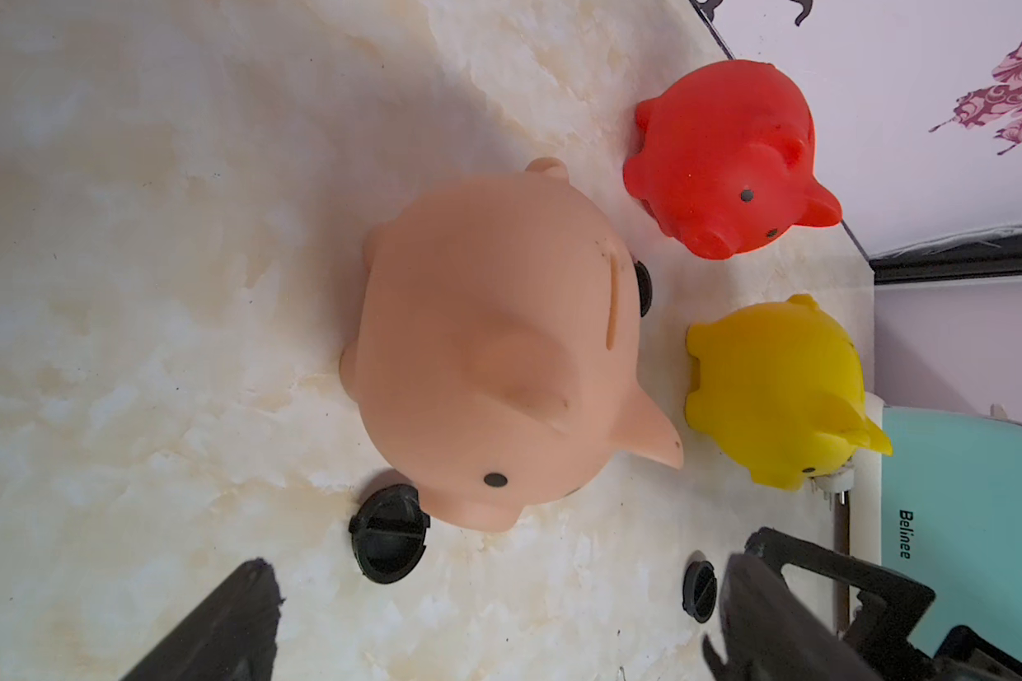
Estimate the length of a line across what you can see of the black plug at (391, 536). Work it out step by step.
Physical size ≈ 3.5 cm
Opposite edges: (371, 495), (409, 573)
Size in the image = √((409 - 371)² + (573 - 495)²) = 87 px
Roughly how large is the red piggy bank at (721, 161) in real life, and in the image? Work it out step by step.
Physical size ≈ 11.2 cm
Opposite edges: (692, 71), (750, 251)
Size in the image = √((750 - 692)² + (251 - 71)²) = 189 px
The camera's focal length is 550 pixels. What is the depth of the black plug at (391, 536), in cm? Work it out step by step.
Depth = focal length · physical size / size in the image = 550 · 3.5 / 87 = 22.1 cm
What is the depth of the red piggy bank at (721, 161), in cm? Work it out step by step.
Depth = focal length · physical size / size in the image = 550 · 11.2 / 189 = 32.6 cm
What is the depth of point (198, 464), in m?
0.184
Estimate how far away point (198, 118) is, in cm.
19.3
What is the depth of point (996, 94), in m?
0.562
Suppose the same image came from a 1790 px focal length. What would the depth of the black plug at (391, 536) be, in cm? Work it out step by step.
Depth = focal length · physical size / size in the image = 1790 · 3.5 / 87 = 72.0 cm
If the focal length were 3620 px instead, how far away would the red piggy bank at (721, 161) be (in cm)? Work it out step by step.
Depth = focal length · physical size / size in the image = 3620 · 11.2 / 189 = 214.5 cm
